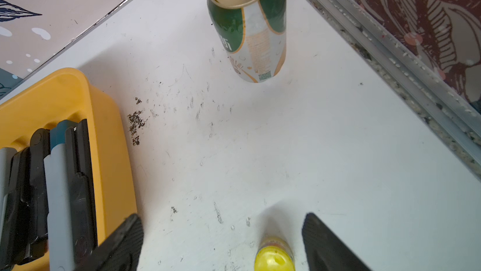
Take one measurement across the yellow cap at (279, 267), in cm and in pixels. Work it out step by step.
Actual size: about 3.2 cm
Edges: (254, 267), (294, 267)
Size in pixels = 294 - 254 = 40 px
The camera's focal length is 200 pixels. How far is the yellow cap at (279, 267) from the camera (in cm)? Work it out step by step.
Distance = focal length * actual size / size in pixels = 200 * 3.2 / 40 = 16.0 cm
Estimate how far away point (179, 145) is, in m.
0.25
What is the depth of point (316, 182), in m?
0.20
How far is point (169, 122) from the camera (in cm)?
26.5
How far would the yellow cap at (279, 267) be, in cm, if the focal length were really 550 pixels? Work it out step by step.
Distance = focal length * actual size / size in pixels = 550 * 3.2 / 40 = 44.0 cm
